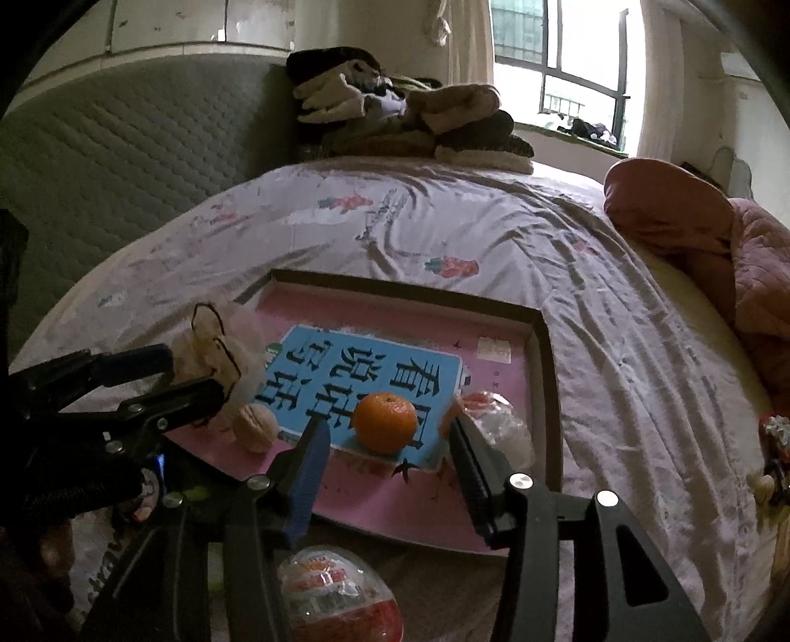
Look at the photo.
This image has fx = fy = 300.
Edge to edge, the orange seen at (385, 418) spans 40 mm.
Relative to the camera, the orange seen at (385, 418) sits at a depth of 179 mm.
